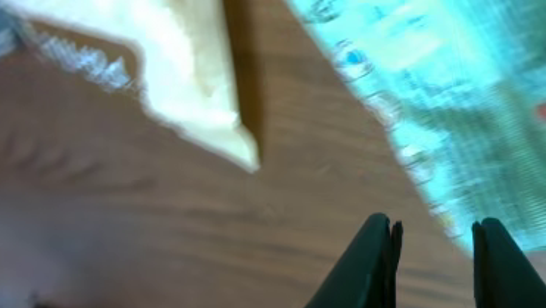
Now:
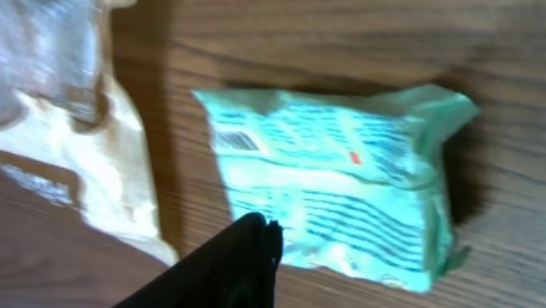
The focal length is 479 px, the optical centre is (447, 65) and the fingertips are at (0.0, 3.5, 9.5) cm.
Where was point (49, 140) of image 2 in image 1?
out of view
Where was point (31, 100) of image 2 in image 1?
out of view
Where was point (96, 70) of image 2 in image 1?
out of view
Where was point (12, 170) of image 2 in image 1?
[52, 46]
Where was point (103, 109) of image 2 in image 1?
out of view
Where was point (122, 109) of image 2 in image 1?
out of view
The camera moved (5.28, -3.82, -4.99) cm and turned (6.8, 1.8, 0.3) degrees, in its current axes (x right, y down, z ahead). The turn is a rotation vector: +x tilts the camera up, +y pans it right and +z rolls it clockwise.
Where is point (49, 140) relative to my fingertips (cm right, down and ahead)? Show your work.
Match in image 1: out of view, so can't triangulate
Depth ≈ 22.2 cm
Right of the camera ≈ -18.7 cm
Down from the camera ≈ 3.5 cm
Offset = (right, down, depth) - fingertips = (-18.7, 3.5, 22.2) - (0.0, 3.5, 9.5) = (-18.7, 0.0, 12.7) cm
Is that point where the fingertips would close? no
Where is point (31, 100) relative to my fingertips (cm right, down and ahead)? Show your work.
Match in image 1: out of view, so can't triangulate
Depth ≈ 21.2 cm
Right of the camera ≈ -18.7 cm
Down from the camera ≈ 1.6 cm
Offset = (right, down, depth) - fingertips = (-18.7, 1.6, 21.2) - (0.0, 3.5, 9.5) = (-18.7, -1.9, 11.7) cm
Is that point where the fingertips would close? no
